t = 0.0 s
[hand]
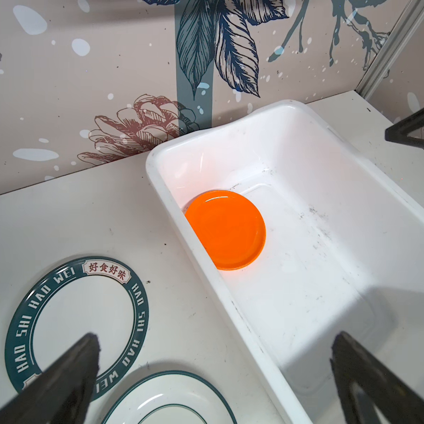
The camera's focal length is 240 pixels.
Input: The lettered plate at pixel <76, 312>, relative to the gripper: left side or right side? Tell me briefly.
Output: Left, no doubt.
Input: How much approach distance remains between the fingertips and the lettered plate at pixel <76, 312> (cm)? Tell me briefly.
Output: Approximately 19.1 cm.
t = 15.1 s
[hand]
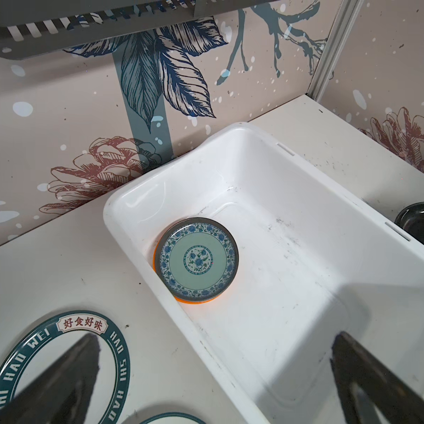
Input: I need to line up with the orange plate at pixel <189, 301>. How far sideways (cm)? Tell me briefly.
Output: Looks like 3.9 cm left.
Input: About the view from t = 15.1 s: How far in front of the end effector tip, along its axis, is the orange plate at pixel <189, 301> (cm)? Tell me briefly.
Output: 22.6 cm along the approach axis.
